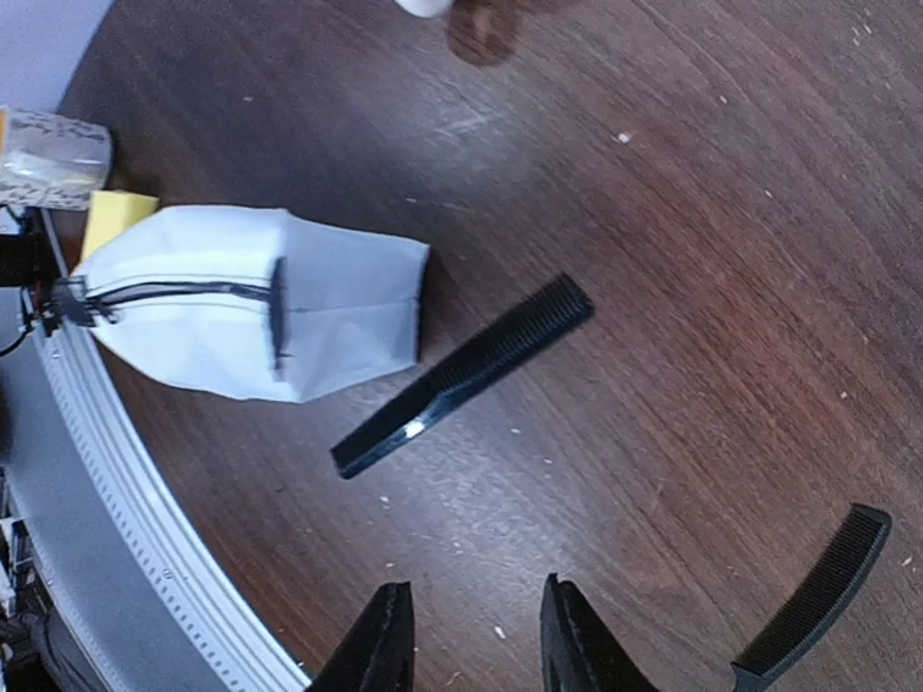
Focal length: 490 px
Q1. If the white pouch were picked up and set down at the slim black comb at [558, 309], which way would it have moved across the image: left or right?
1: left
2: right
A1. 2

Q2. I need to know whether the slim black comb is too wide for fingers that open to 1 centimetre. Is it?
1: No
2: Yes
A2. 2

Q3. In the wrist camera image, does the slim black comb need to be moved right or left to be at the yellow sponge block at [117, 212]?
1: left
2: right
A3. 1

